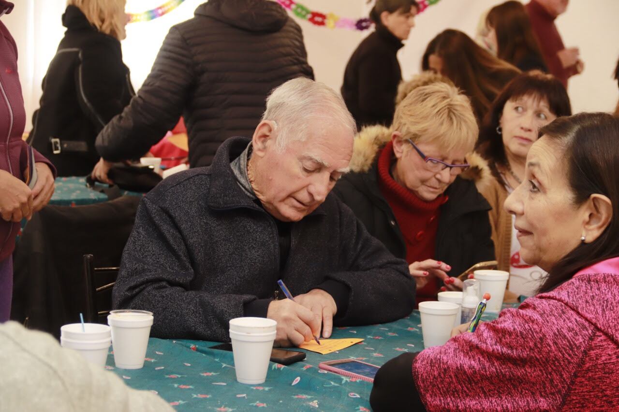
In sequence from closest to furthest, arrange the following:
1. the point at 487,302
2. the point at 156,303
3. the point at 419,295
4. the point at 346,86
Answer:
the point at 156,303 → the point at 487,302 → the point at 419,295 → the point at 346,86

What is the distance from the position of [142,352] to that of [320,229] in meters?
0.91

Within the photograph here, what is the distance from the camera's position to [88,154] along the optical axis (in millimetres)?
4410

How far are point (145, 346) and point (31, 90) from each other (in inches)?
264

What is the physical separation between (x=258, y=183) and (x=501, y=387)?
3.63ft

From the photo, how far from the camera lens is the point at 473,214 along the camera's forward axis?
10.0 ft

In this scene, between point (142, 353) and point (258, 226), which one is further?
point (258, 226)

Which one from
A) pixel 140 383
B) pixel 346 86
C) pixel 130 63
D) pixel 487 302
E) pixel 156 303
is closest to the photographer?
pixel 140 383

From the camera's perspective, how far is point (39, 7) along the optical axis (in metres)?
7.49

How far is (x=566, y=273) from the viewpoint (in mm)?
1429

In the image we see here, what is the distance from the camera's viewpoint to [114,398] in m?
0.65

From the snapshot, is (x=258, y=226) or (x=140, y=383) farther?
(x=258, y=226)

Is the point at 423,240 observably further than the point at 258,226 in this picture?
Yes

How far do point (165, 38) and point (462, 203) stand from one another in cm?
149

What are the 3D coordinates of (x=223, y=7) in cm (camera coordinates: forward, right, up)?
(317, -39, 89)

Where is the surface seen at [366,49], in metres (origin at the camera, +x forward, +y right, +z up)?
(4.78, 0.38, 1.06)

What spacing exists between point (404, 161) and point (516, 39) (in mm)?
2830

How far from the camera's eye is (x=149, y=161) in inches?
164

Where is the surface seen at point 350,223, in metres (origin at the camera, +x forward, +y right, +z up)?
(2.45, 0.14, -0.06)

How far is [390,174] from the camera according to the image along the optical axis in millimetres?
3018

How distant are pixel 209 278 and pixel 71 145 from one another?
2.61 m

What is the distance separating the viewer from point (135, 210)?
2707mm

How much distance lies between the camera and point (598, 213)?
142 cm
